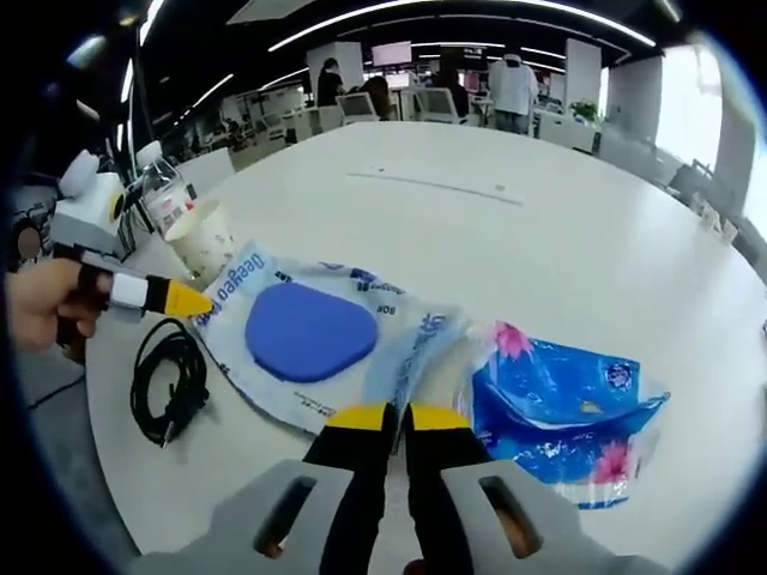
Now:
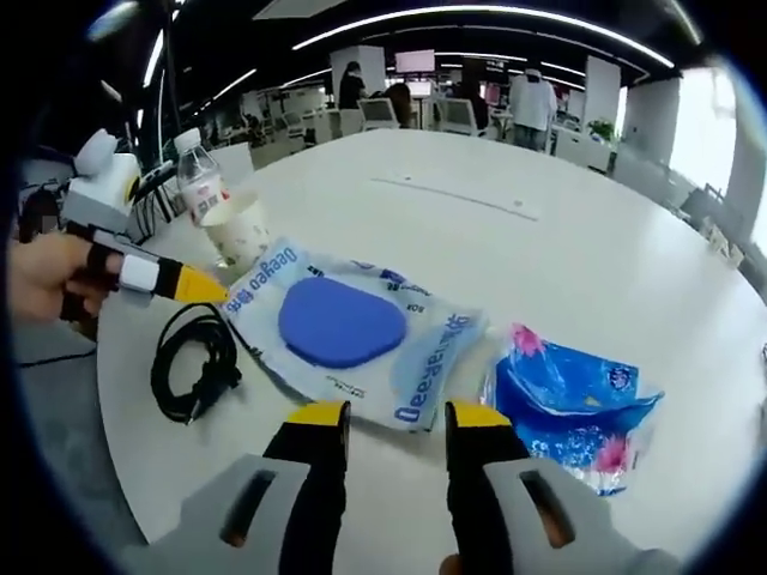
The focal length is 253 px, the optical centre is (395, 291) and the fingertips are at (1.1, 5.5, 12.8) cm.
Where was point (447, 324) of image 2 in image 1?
[421, 325]
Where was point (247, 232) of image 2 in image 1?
[209, 243]
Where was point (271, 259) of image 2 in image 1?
[239, 266]
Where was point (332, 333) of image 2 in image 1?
[298, 344]
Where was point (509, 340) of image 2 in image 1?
[491, 341]
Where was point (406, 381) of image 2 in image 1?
[378, 395]
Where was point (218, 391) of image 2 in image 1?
[190, 412]
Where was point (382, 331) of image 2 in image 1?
[352, 337]
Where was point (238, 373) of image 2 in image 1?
[206, 393]
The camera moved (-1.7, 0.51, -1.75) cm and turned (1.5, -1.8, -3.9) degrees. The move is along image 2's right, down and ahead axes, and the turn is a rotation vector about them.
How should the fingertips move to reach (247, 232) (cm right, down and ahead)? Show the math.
In image 1: (209, 243)
Lens distortion: too large to triangulate
Estimated depth ≈ 20.1 cm
Right of the camera ≈ -13.7 cm
Down from the camera ≈ -5.4 cm
Offset = (right, down, depth) − fingertips = (-13.7, -5.4, 20.1) − (1.1, 5.5, 12.8) = (-14.8, -10.9, 7.3) cm
Between the fingers? no
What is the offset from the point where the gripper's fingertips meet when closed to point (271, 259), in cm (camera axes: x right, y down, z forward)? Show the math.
In image 1: (239, 266)
Lens distortion: too large to triangulate
Estimated depth ≈ 22.5 cm
Right of the camera ≈ -12.1 cm
Down from the camera ≈ -3.2 cm
Offset = (right, down, depth) − fingertips = (-12.1, -3.2, 22.5) − (1.1, 5.5, 12.8) = (-13.2, -8.7, 9.7) cm
Between the fingers? no
